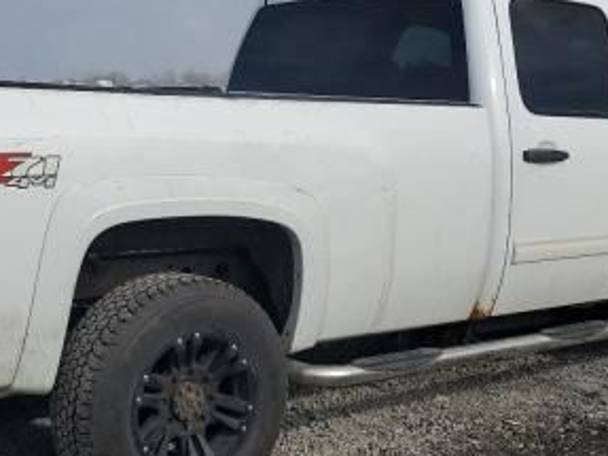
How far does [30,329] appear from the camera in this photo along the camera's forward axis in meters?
3.29

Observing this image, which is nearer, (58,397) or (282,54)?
(58,397)

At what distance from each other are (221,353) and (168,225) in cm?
47

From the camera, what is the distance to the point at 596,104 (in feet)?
16.5

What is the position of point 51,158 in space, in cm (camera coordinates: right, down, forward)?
(-74, -20, 321)

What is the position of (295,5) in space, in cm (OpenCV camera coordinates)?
(-4, -109, 546)

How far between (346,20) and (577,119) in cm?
116

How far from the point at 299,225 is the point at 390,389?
184 cm

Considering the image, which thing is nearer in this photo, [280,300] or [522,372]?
[280,300]

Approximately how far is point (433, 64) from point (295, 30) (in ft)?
3.02

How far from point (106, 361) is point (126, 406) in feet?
0.52

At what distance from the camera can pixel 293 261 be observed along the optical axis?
3.96 m

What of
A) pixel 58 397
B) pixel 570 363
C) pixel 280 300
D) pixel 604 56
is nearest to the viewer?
pixel 58 397

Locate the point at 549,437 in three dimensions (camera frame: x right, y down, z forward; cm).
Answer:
(107, 91, 482)

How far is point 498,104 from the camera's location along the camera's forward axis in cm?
451

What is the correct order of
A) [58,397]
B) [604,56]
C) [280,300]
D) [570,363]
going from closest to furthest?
[58,397]
[280,300]
[604,56]
[570,363]

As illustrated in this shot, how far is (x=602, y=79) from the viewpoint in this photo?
511 centimetres

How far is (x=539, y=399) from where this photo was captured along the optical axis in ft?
17.6

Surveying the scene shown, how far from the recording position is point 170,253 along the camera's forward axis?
3.86m

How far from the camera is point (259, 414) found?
3767 mm

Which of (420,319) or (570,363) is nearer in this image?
(420,319)

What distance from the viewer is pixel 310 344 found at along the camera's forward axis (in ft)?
13.2

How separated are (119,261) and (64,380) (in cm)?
52
